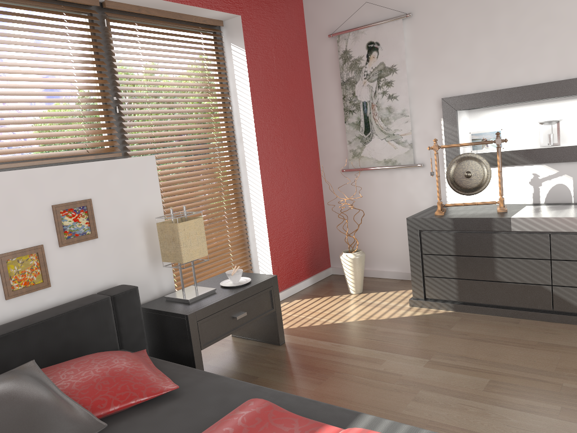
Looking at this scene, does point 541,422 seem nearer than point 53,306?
Yes

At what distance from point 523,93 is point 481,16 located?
591 mm

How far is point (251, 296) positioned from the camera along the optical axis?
9.07 ft

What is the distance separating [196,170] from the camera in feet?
11.5

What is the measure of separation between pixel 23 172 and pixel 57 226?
29 centimetres

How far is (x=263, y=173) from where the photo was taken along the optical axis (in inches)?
146

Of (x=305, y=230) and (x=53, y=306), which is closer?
(x=53, y=306)

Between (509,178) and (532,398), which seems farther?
(509,178)

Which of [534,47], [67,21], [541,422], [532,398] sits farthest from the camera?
[534,47]

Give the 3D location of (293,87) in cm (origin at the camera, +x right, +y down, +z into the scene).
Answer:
(4, -103, 399)

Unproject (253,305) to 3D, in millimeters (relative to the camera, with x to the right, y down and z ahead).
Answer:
(-194, 500, 2795)

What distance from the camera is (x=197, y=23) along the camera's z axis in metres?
3.46

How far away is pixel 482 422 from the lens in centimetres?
199

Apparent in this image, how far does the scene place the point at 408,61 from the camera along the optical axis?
367cm

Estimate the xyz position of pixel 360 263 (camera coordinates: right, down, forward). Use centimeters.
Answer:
(54, 35, 372)

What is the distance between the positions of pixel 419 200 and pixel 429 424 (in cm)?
209

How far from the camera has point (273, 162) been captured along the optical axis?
149 inches

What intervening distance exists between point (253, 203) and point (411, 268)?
1244 mm

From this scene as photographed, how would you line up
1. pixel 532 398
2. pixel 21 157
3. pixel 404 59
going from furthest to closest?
pixel 404 59, pixel 21 157, pixel 532 398

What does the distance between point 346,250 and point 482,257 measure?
3.55 feet

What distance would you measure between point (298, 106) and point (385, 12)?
0.95 meters

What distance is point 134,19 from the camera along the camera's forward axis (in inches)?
118

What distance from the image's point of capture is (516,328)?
2833mm
